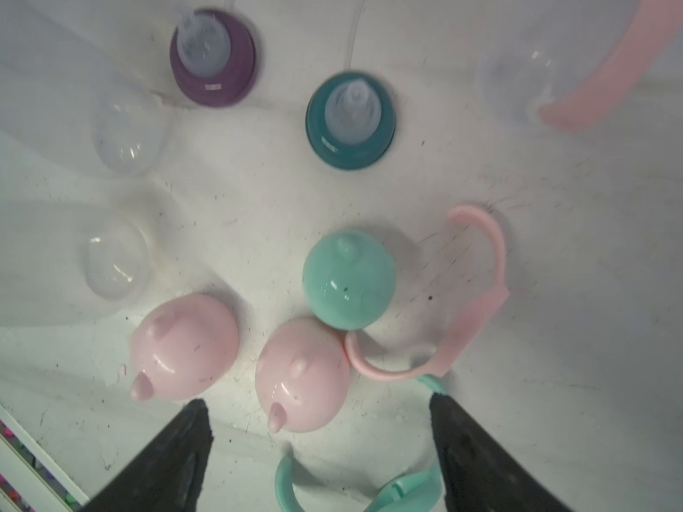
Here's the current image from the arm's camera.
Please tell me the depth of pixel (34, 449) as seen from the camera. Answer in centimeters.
Approx. 21.6 cm

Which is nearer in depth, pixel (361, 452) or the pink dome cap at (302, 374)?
The pink dome cap at (302, 374)

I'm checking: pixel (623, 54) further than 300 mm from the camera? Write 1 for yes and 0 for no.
0

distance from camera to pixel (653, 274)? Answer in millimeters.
Approx. 236 mm

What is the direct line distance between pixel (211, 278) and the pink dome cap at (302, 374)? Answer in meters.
Approx. 0.107 m

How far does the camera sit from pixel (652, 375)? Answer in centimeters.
Approx. 23.4 cm

